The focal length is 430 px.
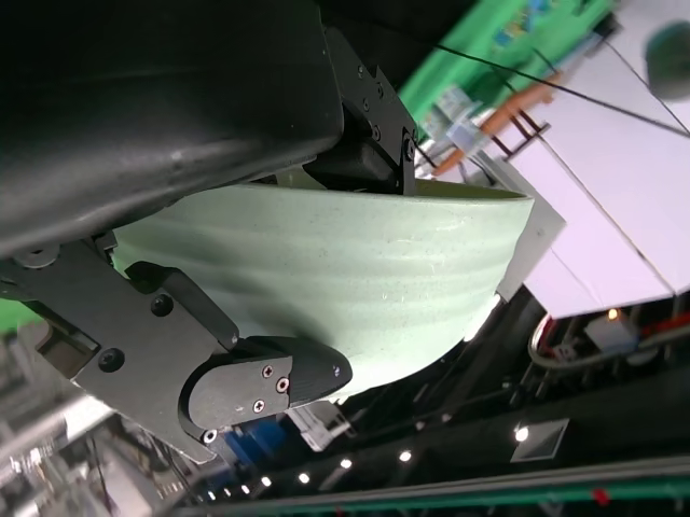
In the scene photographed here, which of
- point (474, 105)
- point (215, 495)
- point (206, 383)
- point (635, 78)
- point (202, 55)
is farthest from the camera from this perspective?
point (215, 495)

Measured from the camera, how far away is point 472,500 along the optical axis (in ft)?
9.883

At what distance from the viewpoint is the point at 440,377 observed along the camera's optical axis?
5.047 metres

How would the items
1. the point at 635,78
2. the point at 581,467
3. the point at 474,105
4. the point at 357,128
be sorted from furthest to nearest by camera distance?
the point at 581,467
the point at 635,78
the point at 474,105
the point at 357,128

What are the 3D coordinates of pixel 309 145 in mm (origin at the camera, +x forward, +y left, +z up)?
(89, 9, 24)

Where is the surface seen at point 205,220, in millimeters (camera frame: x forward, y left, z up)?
(112, 39, 10)

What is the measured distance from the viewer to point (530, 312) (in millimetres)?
4555

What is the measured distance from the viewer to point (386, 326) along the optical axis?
13.9cm

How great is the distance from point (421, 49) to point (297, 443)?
540.2 centimetres

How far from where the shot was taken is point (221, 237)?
11.4 centimetres

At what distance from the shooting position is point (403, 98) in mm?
777

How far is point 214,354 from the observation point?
3.94 inches

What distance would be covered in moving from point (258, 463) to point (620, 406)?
416.6cm

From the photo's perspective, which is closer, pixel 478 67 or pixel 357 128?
pixel 357 128

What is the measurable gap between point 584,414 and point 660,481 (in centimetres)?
94.5

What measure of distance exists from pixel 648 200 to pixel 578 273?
41.7cm

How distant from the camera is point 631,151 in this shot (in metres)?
1.506

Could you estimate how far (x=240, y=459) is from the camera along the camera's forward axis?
5.243 metres

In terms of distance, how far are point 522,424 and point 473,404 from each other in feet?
2.660

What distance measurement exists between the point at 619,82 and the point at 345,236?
176.5 cm

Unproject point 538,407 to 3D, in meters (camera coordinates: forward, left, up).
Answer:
(3.306, -1.465, -1.170)

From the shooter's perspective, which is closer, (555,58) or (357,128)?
(357,128)

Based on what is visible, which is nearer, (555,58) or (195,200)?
(195,200)
